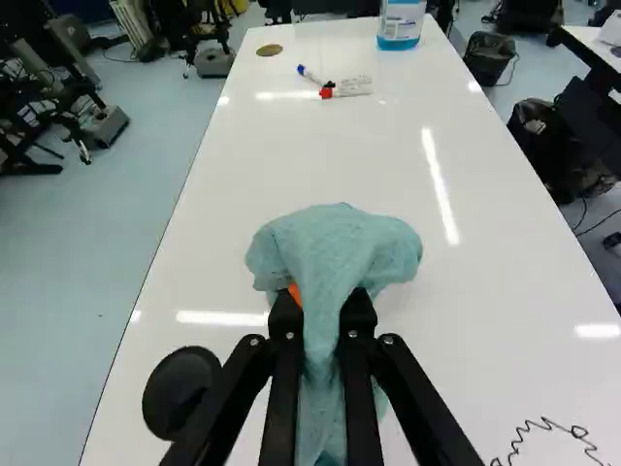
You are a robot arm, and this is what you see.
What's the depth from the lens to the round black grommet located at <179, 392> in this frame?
around 237 millimetres

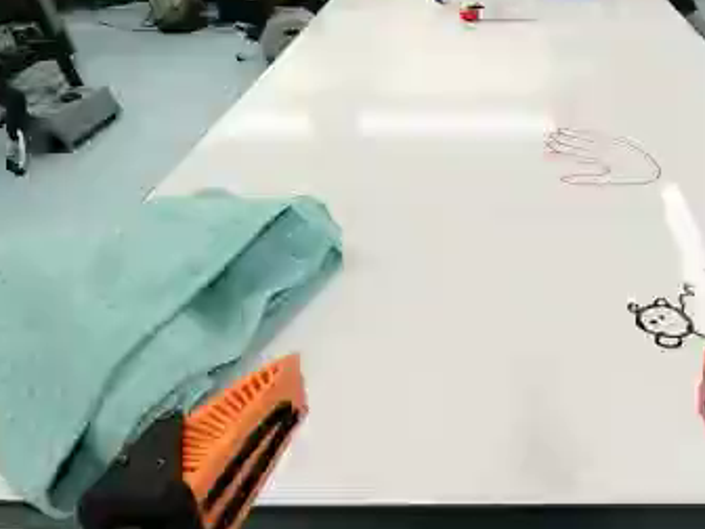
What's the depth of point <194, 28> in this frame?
around 3716 millimetres

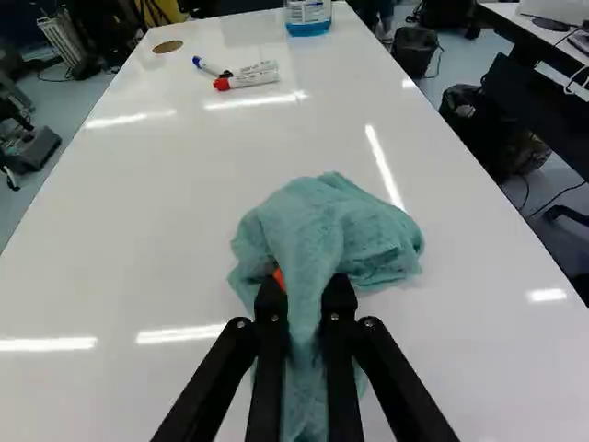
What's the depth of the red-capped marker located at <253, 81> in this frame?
around 408 millimetres

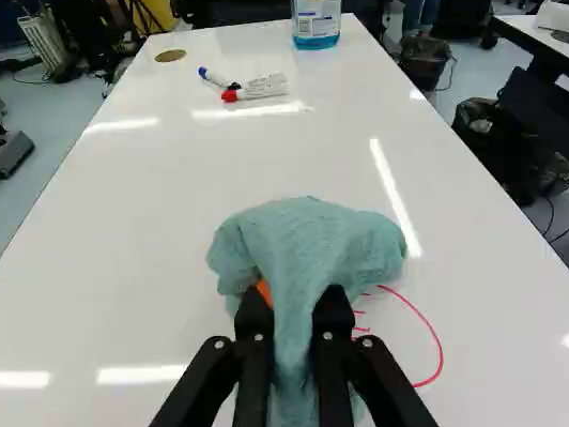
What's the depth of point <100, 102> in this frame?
around 2365 millimetres

